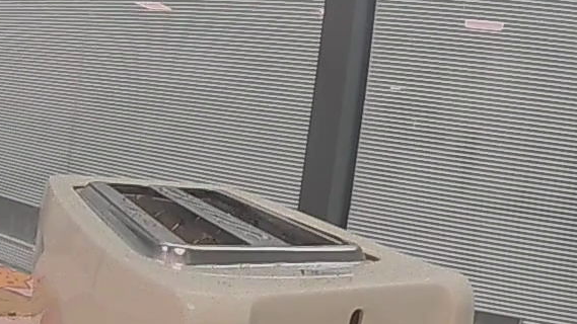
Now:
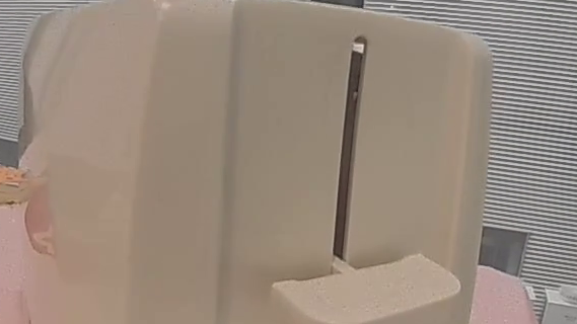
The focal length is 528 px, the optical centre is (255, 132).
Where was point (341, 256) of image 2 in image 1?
out of view
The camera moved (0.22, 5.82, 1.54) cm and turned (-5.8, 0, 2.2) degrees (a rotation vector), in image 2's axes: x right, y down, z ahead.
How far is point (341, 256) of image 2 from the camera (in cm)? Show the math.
Match in image 1: out of view, so can't triangulate
Depth by eye ~ 13.9 cm
